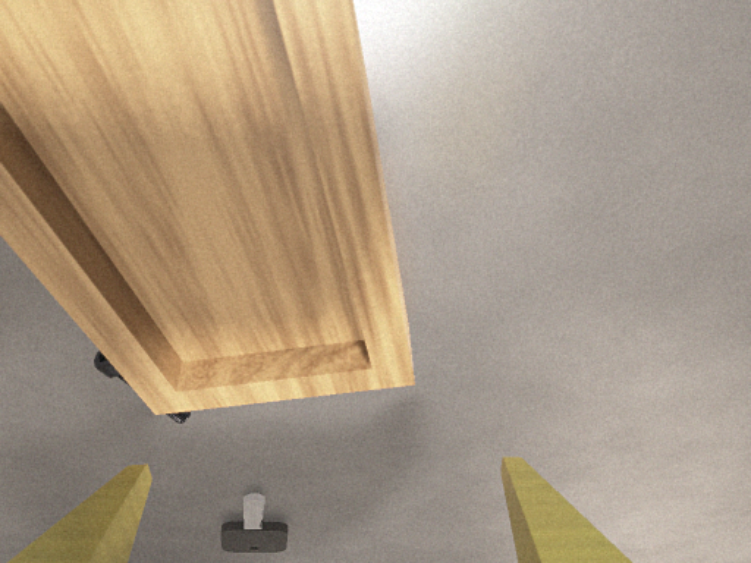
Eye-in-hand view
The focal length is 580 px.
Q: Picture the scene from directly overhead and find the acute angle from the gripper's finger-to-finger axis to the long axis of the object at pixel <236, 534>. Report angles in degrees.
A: 81°
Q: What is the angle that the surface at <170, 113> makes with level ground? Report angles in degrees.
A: 0°
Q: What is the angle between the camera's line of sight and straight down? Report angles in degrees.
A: 48°
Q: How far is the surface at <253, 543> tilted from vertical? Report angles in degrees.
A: 90°
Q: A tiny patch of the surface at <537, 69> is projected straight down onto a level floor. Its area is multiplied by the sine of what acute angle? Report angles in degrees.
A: 90°
